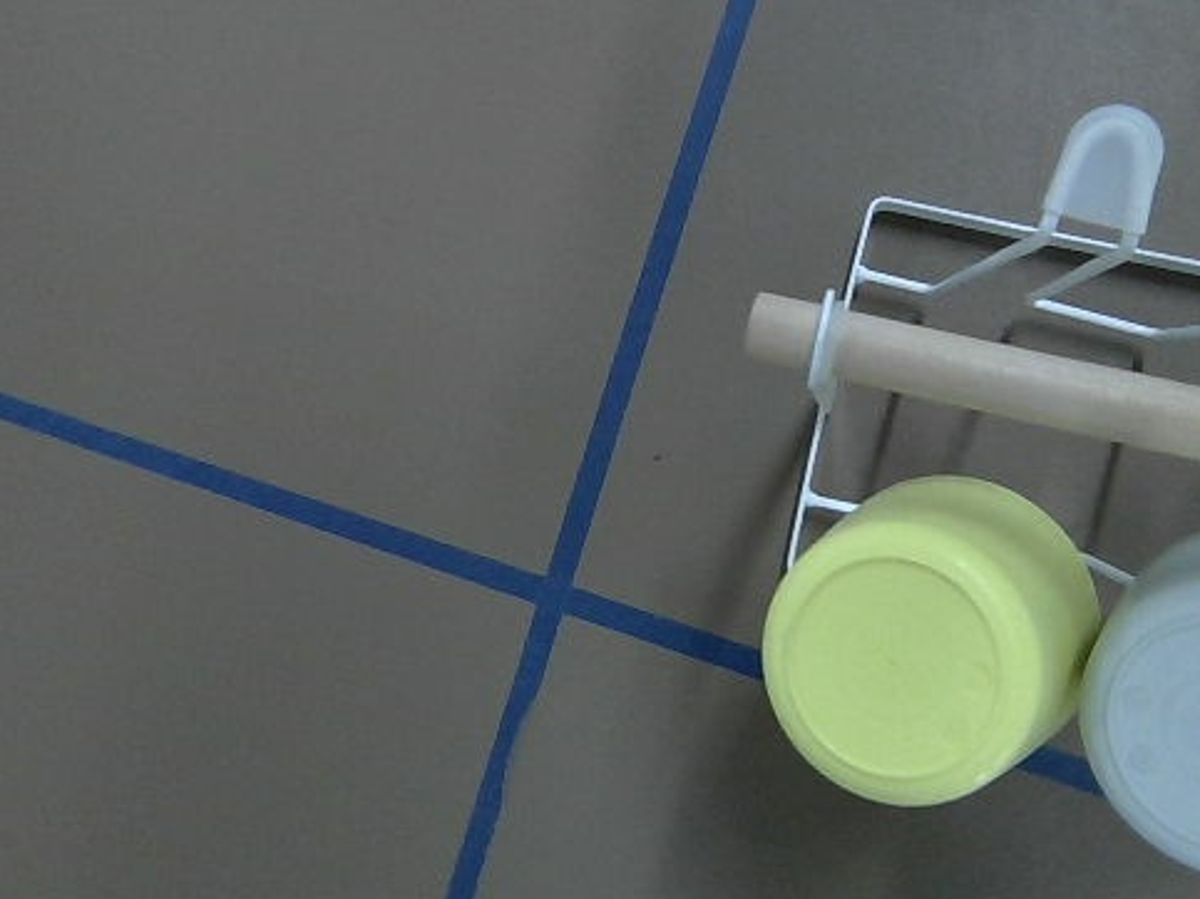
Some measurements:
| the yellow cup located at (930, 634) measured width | 58 mm |
